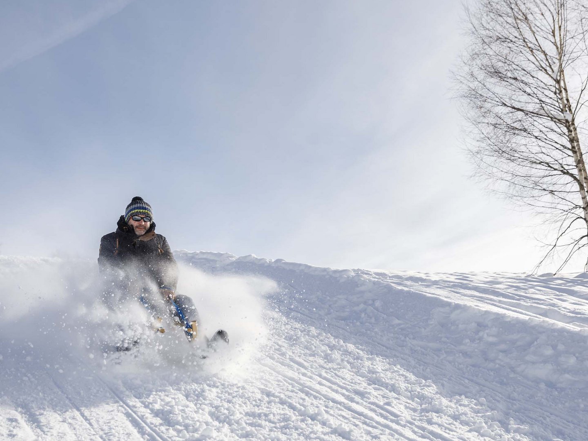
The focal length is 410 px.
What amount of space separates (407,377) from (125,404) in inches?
94.9

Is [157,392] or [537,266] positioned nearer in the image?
[157,392]

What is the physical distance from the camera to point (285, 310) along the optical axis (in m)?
5.91

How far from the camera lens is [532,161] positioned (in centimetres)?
951

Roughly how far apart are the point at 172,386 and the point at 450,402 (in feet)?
7.44

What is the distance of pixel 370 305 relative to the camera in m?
5.90

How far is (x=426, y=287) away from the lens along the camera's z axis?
6598 millimetres

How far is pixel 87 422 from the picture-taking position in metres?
2.76

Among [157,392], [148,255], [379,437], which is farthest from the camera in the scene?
[148,255]

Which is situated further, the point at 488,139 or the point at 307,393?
the point at 488,139

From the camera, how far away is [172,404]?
9.88 ft

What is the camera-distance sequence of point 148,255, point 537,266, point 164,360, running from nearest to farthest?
1. point 164,360
2. point 148,255
3. point 537,266

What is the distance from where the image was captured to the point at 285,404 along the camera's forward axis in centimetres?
311

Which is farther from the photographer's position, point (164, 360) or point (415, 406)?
point (164, 360)

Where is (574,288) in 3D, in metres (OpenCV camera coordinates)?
(4.43, 1.07, 6.47)

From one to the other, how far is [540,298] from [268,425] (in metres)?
4.69

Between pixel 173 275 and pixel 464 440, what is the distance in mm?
3403

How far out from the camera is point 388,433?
109 inches

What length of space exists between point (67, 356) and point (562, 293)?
6540 mm

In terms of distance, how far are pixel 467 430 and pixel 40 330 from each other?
4164mm

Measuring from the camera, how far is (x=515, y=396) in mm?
3472

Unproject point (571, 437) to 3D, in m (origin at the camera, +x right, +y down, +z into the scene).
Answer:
(1.97, 1.55, 2.92)

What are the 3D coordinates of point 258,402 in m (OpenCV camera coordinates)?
(-0.27, 1.39, 3.12)
